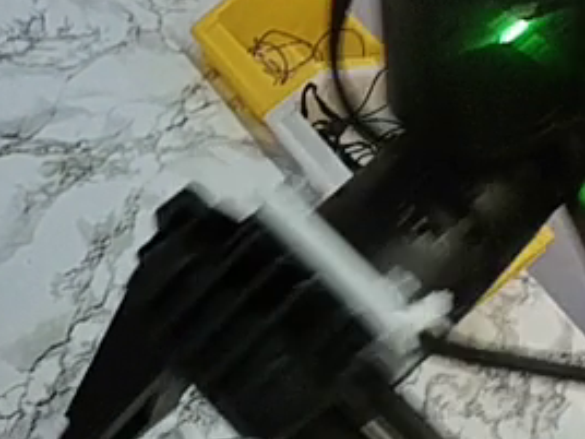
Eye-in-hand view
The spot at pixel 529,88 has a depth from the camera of 18 cm.
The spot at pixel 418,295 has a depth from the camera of 20 cm.
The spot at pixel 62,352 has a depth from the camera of 42 cm.
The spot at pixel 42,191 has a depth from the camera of 49 cm.
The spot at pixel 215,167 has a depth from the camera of 61 cm.
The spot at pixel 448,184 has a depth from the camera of 21 cm.
